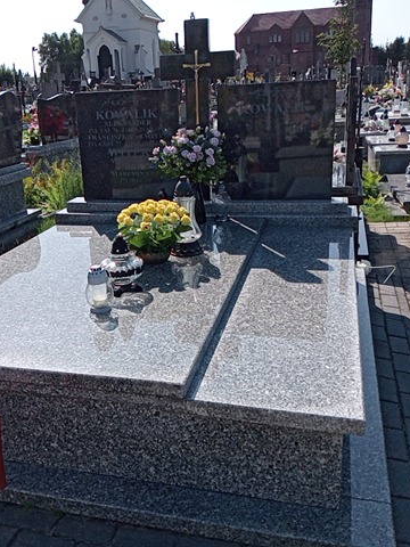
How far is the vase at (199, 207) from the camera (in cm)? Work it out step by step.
Endpoints: (198, 182), (201, 225)
Actual span ≈ 26.9 cm
Span in pixels = √((201 - 198)² + (225 - 182)²) = 43 px
Focal length ≈ 590 px
Depth = focal length · actual span / span in pixels = 590 · 26.9 / 43 = 369.1 cm
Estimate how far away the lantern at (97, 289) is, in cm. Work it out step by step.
Endpoints: (96, 264), (101, 314)
Actual span ≈ 21.3 cm
Span in pixels = √((101 - 96)² + (314 - 264)²) = 50 px
Depth = focal length · actual span / span in pixels = 590 · 21.3 / 50 = 251.3 cm
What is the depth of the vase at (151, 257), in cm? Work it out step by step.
Endpoints: (136, 255), (170, 253)
Actual span ≈ 17.5 cm
Span in pixels = √((170 - 136)² + (255 - 253)²) = 34 px
Depth = focal length · actual span / span in pixels = 590 · 17.5 / 34 = 303.7 cm
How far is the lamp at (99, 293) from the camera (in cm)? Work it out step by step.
Endpoints: (99, 264), (99, 315)
Actual span ≈ 21.4 cm
Span in pixels = 315 - 264 = 51 px
Depth = focal length · actual span / span in pixels = 590 · 21.4 / 51 = 247.6 cm
